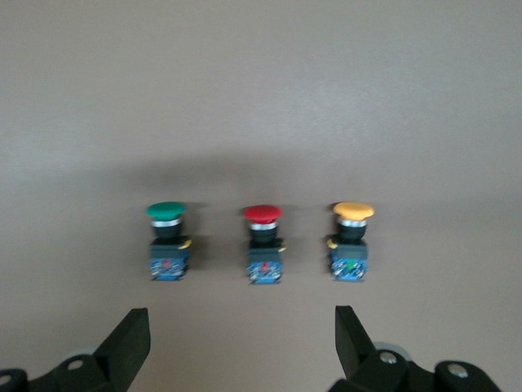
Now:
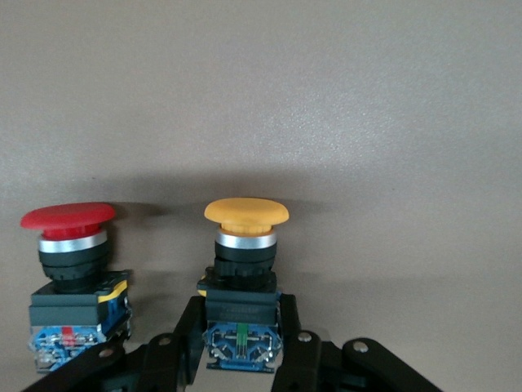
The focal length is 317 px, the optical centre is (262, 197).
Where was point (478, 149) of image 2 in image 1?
[452, 176]
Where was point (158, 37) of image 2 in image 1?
[300, 125]
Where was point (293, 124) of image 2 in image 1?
[364, 166]
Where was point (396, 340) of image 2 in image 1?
[411, 268]
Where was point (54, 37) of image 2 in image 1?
[248, 125]
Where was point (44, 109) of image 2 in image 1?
[241, 160]
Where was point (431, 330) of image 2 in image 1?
[428, 263]
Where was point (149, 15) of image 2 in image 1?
[296, 114]
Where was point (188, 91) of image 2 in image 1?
[314, 151]
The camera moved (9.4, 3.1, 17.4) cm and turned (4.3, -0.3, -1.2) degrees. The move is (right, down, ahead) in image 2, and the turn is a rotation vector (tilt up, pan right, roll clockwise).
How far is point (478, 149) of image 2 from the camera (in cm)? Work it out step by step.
In image 1: (452, 176)
Lens distortion: small
With the camera's turn undone = (452, 176) rotated by (-4.3, 0.3, 1.2) degrees = (454, 204)
Parallax in y = 204 − 149 = 55 px
Pixels from centre = 204 − 197 = 7 px
Depth = (focal length × move down − pixels from centre × move ahead) ÷ parallax = (317 × 3.1 − 7 × 17.4) ÷ 55 = (982.7 − 121.8) ÷ 55 = 860.9 ÷ 55 = 15.7 cm
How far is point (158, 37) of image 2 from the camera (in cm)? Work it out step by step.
In image 1: (300, 125)
Lens distortion: small
With the camera's turn undone = (300, 125) rotated by (-4.3, 0.3, 1.2) degrees = (302, 150)
Parallax in x = 302 − 158 = 144 px
Pixels from centre = 302 − 262 = 40 px
Depth = (focal length × move right − pixels from centre × move ahead) ÷ parallax = (317 × 9.4 − 40 × 17.4) ÷ 144 = (2979.8 − 696) ÷ 144 = 2283.8 ÷ 144 = 15.9 cm
